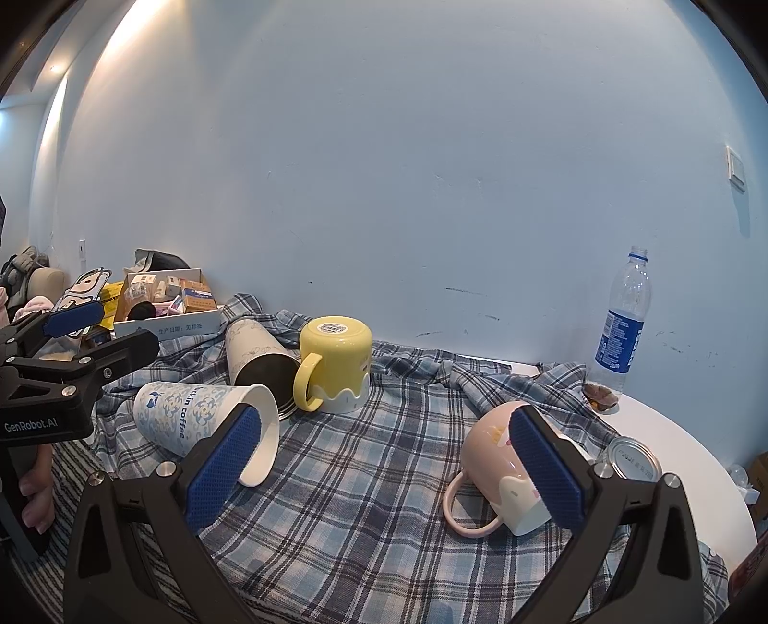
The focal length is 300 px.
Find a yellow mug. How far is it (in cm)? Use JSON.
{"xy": [331, 378], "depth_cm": 30.6}
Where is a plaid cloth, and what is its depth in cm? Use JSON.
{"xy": [342, 536], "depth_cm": 17.3}
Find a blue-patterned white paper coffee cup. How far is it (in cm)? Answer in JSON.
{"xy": [172, 414], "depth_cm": 18.7}
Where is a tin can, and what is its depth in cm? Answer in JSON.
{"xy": [619, 453], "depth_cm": 15.8}
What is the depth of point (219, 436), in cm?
7.9
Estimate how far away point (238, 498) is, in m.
0.190
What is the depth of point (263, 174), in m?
0.476
